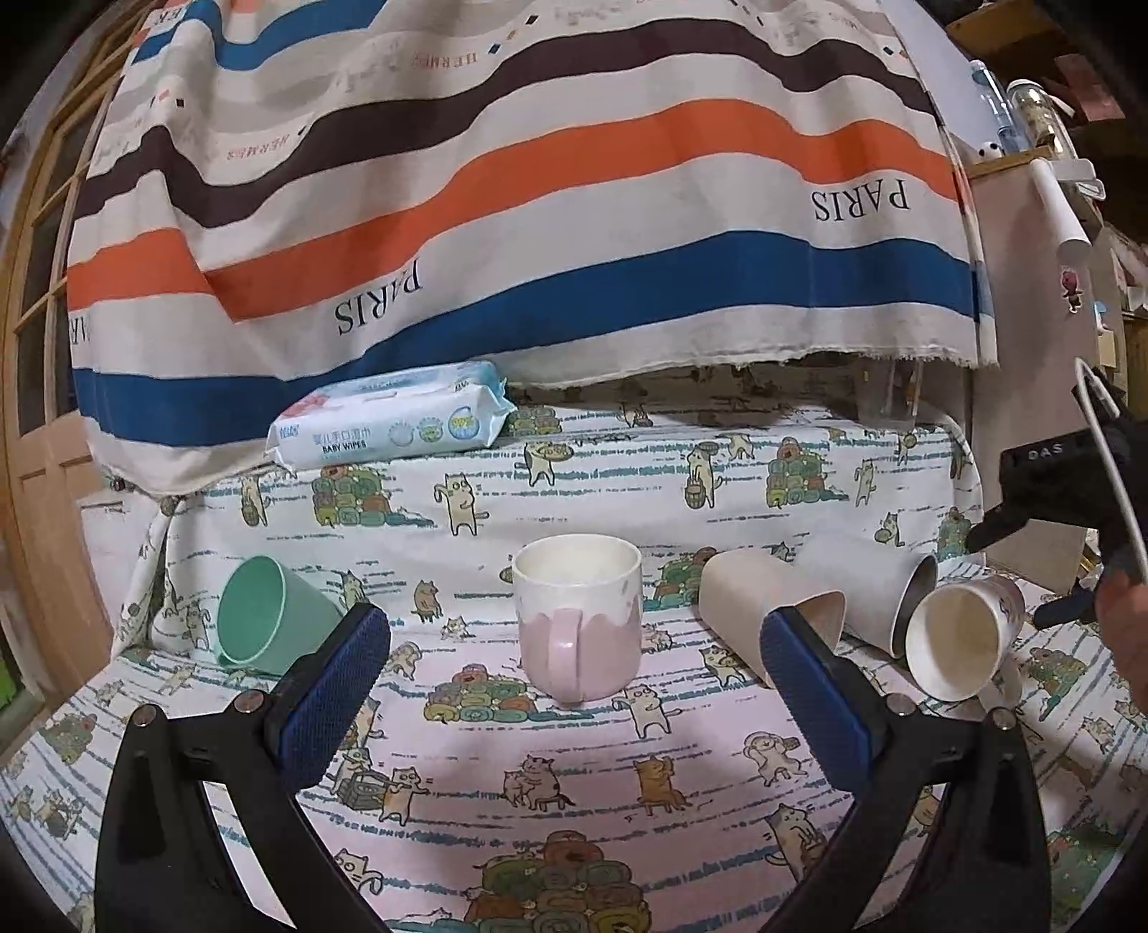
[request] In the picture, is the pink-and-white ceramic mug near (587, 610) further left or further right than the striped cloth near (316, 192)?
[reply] Right
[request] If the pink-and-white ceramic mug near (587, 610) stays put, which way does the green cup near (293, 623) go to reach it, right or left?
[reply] Right
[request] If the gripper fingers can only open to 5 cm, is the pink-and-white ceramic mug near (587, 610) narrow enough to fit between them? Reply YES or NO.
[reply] NO
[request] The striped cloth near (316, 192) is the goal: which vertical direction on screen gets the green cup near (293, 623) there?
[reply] Up
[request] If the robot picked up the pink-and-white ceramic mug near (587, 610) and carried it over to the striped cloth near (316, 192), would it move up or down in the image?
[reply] Up
